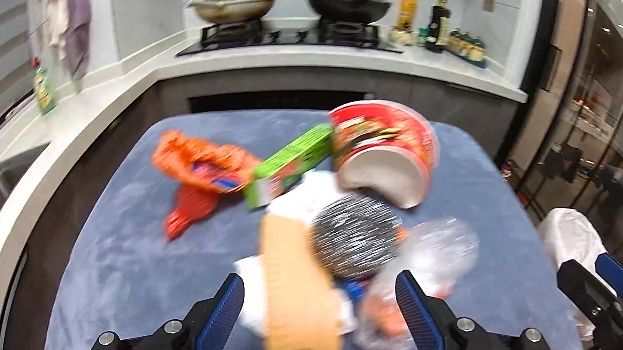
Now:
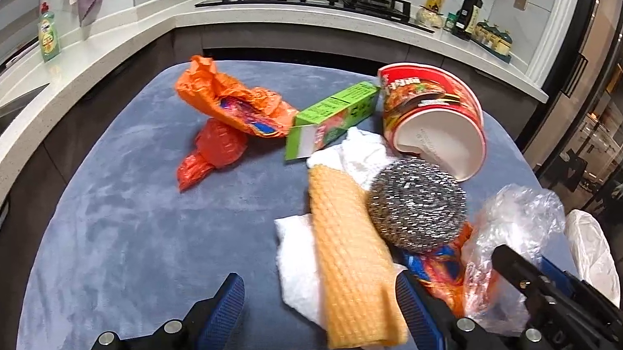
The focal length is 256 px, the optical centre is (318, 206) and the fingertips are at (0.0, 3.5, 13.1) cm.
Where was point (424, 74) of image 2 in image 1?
[369, 111]
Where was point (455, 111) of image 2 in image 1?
[389, 147]
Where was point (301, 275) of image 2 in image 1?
[256, 302]
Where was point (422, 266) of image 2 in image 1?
[360, 289]
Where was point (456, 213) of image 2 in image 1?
[385, 242]
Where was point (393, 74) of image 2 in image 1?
[343, 115]
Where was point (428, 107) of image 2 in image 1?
[364, 147]
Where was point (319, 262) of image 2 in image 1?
[267, 292]
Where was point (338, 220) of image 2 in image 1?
[282, 257]
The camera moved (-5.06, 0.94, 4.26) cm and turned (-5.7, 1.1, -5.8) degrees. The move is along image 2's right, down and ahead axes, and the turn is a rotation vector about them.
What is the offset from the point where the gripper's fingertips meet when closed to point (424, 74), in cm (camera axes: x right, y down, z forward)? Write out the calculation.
Match in image 1: (369, 111)
Lens distortion: too large to triangulate
Estimated depth ≈ 24.1 cm
Right of the camera ≈ 11.9 cm
Down from the camera ≈ -14.7 cm
From the fingertips = (right, down, depth) − fingertips = (11.9, -14.7, 24.1) − (0.0, 3.5, 13.1) = (11.9, -18.2, 11.0) cm
Is that point where the fingertips would close? no
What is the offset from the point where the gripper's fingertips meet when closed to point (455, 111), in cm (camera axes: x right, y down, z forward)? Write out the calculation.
Match in image 1: (389, 147)
Lens distortion: too large to triangulate
Estimated depth ≈ 19.5 cm
Right of the camera ≈ 12.4 cm
Down from the camera ≈ -8.5 cm
From the fingertips = (right, down, depth) − fingertips = (12.4, -8.5, 19.5) − (0.0, 3.5, 13.1) = (12.4, -12.0, 6.4) cm
Is that point where the fingertips would close? no
